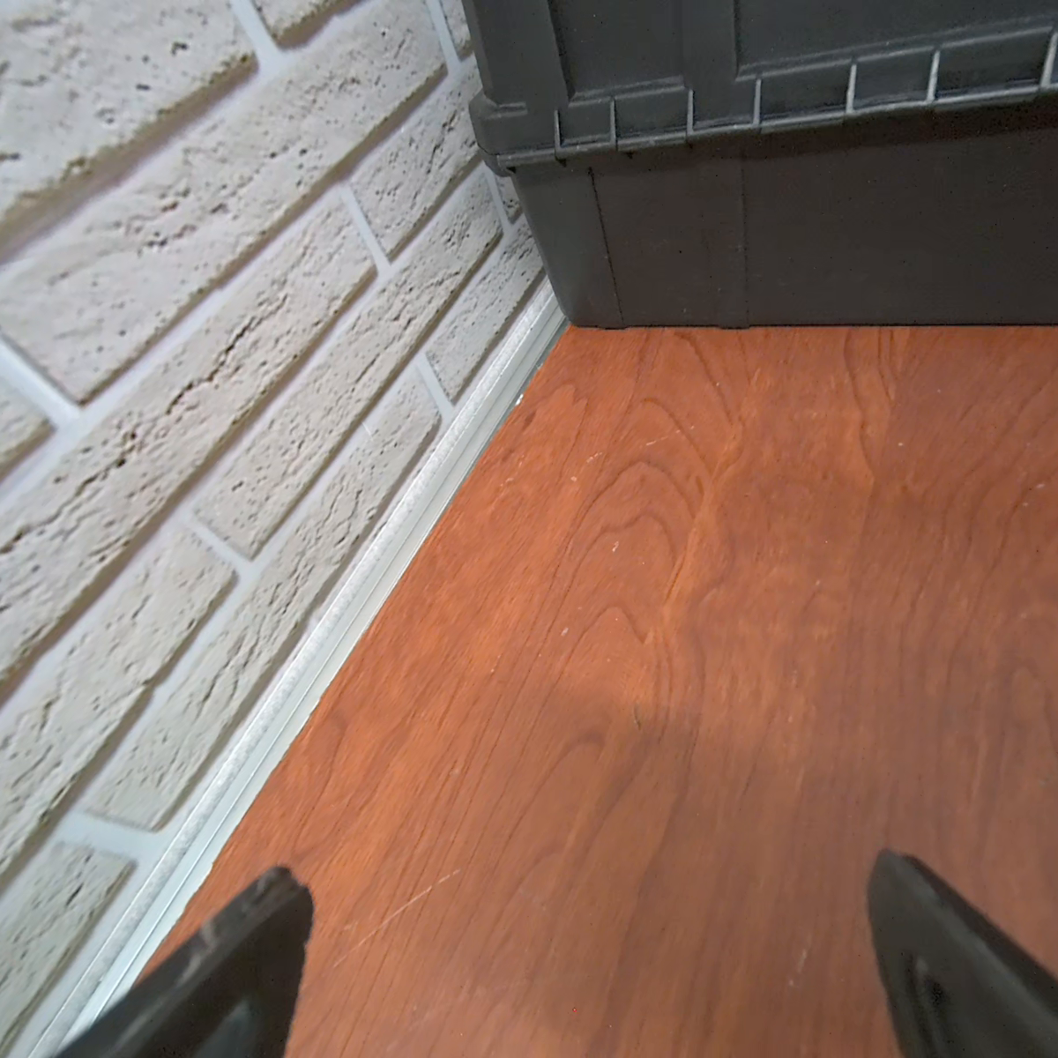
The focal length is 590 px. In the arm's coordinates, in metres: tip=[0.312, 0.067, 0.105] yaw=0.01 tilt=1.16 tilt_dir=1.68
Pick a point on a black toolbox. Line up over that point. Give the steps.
Black toolbox: at (763, 160)
Where the gripper would land: (679, 953)
Offset right in the picture: about 0.069 m
Offset up in the picture: about 0.247 m
Picture right, in the arm's axes = (cos(yaw), sin(yaw)) = (cos(0.01), sin(0.01)) = (1.000, 0.010)
Picture up, in the arm's axes = (-sin(yaw), cos(yaw)) = (-0.010, 1.000)
Move = offset right * picture right + offset up * picture up = 0.069 * (1.000, 0.010) + 0.247 * (-0.010, 1.000) = (0.067, 0.248) m
New position = tip + move = (0.312, 0.067) + (0.067, 0.248) = (0.379, 0.315) m
Length of the move = sqrt(0.067^2 + 0.248^2) = 0.257 m
Lined up before moving (within 0.02 m)? 0.257 >= 0.02, so no
